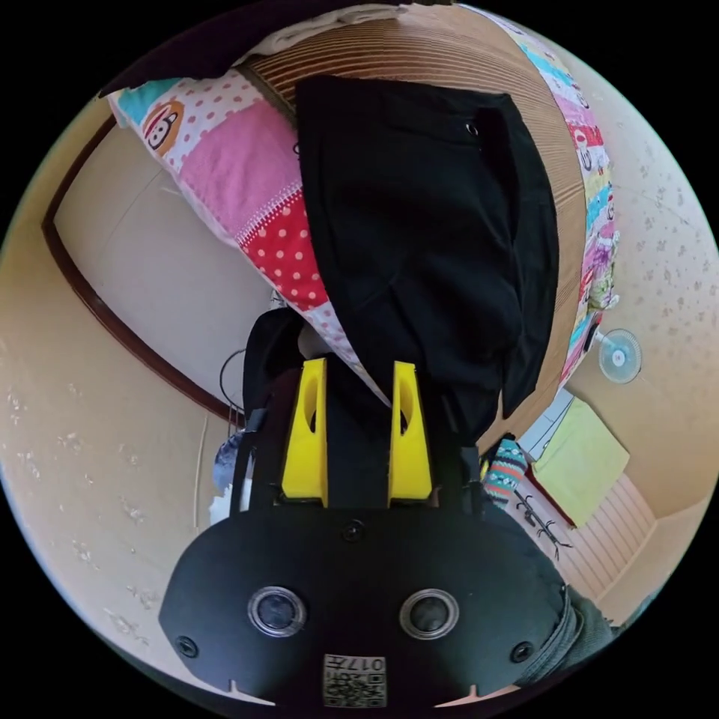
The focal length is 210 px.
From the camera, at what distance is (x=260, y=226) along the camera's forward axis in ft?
0.50

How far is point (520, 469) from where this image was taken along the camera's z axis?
2.429 feet

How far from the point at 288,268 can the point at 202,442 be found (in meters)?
0.76

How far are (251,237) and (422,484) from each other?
22.4 centimetres

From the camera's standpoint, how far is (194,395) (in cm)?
69.9

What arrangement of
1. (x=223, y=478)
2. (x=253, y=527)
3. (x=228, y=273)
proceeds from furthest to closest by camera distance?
(x=228, y=273) > (x=223, y=478) > (x=253, y=527)

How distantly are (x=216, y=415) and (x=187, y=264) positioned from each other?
601 mm

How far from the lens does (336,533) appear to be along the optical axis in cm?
4.6

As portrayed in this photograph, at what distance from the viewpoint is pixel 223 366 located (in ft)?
2.47

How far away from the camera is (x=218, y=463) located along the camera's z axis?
414 mm

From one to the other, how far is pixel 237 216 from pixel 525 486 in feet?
8.34

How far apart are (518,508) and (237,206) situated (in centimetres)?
256.6

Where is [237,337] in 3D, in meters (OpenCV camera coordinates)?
(-0.473, -0.111, 0.722)

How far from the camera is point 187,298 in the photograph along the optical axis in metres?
0.57

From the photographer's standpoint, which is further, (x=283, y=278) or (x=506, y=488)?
(x=506, y=488)

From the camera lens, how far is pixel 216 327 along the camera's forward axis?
67.1 centimetres

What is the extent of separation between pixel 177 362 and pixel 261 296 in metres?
0.45

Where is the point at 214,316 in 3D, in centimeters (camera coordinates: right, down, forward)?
(-53.2, -18.2, 64.8)

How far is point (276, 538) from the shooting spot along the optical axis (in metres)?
0.04

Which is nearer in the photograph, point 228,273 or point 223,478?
point 223,478

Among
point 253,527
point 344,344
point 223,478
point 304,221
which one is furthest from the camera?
point 223,478

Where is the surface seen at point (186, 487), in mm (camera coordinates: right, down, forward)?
(-525, 362, 442)

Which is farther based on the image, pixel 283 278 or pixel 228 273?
pixel 228 273
